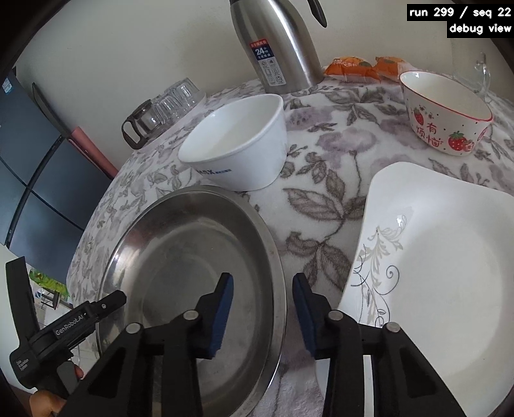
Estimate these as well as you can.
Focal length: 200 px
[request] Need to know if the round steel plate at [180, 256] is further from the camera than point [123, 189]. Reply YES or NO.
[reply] NO
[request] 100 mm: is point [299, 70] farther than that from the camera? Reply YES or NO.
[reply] YES
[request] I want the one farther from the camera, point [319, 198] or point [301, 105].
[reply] point [301, 105]
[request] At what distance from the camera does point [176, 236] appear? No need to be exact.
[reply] about 212 mm
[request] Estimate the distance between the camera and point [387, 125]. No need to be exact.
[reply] about 173 mm
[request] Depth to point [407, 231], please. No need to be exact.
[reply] about 110 mm
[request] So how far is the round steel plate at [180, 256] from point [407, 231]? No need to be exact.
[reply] about 207 mm
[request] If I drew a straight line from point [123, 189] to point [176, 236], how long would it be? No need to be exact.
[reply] about 315 mm
